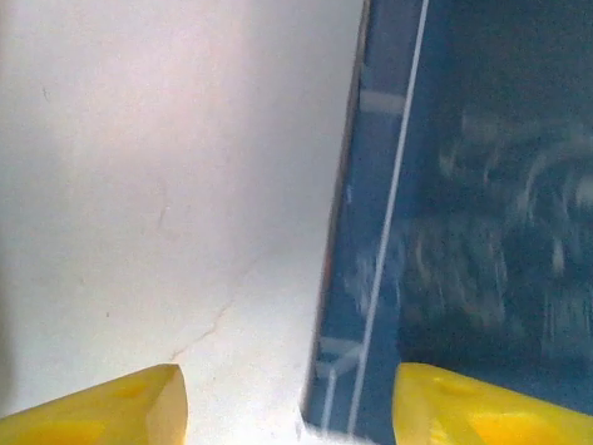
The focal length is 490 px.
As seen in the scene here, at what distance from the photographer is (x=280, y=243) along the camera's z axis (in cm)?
14.9

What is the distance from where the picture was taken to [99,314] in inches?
5.32

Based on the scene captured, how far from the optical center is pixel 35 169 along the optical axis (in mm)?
128

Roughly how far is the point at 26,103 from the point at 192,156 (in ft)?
0.15

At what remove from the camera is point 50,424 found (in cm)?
7.1

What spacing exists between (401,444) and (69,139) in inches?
4.28

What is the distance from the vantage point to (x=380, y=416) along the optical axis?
0.325 feet

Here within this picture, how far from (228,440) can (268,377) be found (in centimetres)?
2.2

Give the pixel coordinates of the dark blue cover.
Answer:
(507, 157)

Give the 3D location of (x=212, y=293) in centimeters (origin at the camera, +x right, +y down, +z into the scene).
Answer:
(-2.5, 2.1, 14.4)

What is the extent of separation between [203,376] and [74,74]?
92mm

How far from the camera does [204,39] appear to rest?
138mm

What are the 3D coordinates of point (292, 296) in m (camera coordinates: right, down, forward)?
(-0.001, 0.022, 0.151)

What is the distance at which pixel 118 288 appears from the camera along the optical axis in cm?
13.6

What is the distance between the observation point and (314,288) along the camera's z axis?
15.3 centimetres
